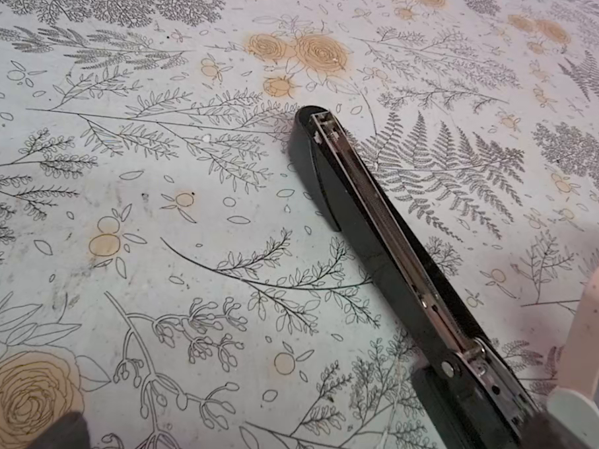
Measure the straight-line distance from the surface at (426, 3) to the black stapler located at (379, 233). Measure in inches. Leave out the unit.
11.6
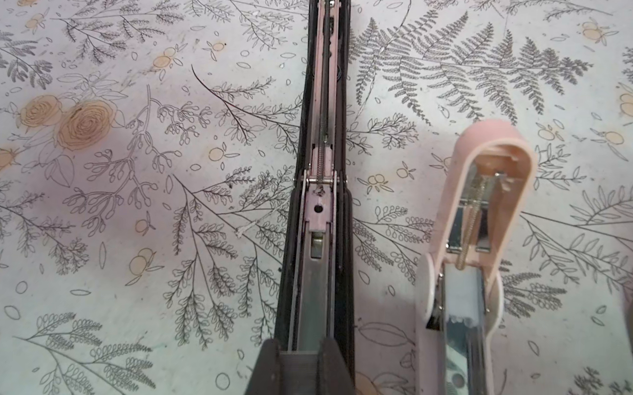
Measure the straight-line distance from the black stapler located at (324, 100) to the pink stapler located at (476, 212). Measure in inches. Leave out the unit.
3.6
